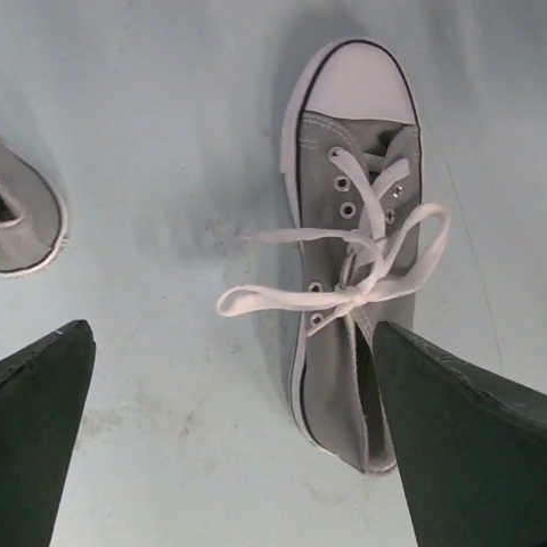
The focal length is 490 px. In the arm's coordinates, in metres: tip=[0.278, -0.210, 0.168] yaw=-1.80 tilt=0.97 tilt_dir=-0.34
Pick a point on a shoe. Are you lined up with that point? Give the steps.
Shoe: at (351, 131)
Where the gripper would land, going straight down: (192, 323)
Offset right in the picture ≈ 0.088 m
Offset up in the picture ≈ 0.110 m
Picture right, in the arm's axes = (cos(yaw), sin(yaw)) = (cos(-1.80), sin(-1.80)) = (-0.227, -0.974)
Picture up, in the arm's axes = (-sin(yaw), cos(yaw)) = (0.974, -0.227)
Move = offset right × picture right + offset up × picture up = 0.088 × (-0.227, -0.974) + 0.110 × (0.974, -0.227) = (0.087, -0.111) m
Target = tip + move = (0.278, -0.210) + (0.087, -0.111) = (0.365, -0.321) m
Distance to move = √(0.087² + (-0.111)²) = 0.141 m
Lined up (within 0.02 m)? 0.141 ≥ 0.02, so no
